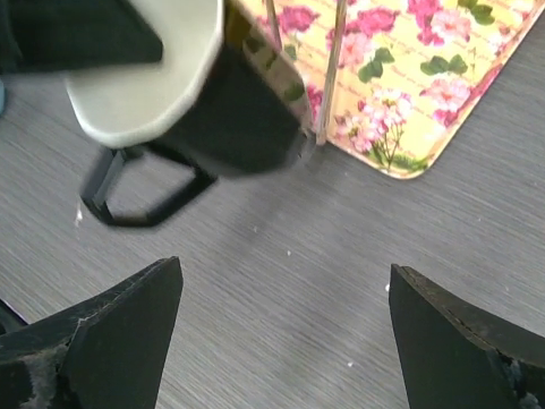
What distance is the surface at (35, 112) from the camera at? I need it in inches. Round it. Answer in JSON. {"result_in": 18}
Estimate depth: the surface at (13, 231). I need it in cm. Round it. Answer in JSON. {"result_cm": 42}
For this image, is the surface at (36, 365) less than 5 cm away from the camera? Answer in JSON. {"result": false}
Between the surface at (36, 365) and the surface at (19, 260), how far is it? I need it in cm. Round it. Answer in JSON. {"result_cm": 39}
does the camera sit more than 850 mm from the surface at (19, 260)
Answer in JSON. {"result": false}
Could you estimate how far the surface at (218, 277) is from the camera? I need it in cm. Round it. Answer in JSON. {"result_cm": 36}
